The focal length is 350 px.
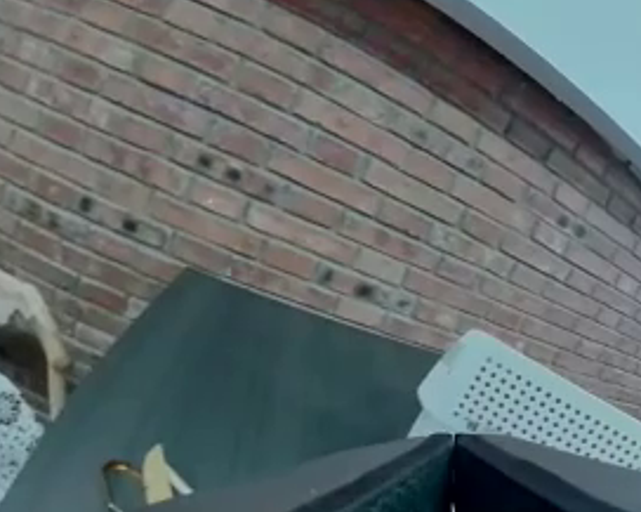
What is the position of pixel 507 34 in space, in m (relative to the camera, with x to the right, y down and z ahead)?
(0.303, -0.406, 0.510)

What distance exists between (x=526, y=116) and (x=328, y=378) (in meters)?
0.685

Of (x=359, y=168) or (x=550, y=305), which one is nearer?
(x=359, y=168)

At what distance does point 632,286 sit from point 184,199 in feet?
3.984

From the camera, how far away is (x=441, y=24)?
2.032 feet

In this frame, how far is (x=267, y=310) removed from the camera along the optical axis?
2.449 ft

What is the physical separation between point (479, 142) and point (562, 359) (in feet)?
2.300

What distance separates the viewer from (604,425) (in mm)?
340

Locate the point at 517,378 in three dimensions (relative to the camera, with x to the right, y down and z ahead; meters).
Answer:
(0.255, 0.171, 0.411)

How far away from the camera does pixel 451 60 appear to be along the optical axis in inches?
25.20

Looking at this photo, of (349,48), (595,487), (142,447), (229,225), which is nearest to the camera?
(595,487)

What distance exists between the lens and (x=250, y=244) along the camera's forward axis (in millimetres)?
764

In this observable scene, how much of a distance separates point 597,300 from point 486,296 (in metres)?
0.380

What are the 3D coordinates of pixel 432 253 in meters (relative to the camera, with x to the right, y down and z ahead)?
(0.245, -0.006, 0.766)

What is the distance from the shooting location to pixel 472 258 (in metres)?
0.769

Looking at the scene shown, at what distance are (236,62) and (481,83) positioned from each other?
0.493 m

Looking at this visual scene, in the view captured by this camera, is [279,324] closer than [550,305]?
Yes

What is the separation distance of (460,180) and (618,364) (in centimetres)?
88.3

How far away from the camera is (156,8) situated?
0.631m

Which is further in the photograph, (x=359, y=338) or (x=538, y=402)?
(x=359, y=338)

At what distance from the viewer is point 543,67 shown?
1.761 ft

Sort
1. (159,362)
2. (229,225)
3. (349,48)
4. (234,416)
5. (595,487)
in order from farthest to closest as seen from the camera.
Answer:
(229,225) → (349,48) → (159,362) → (234,416) → (595,487)

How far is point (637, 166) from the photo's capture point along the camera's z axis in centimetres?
62.6
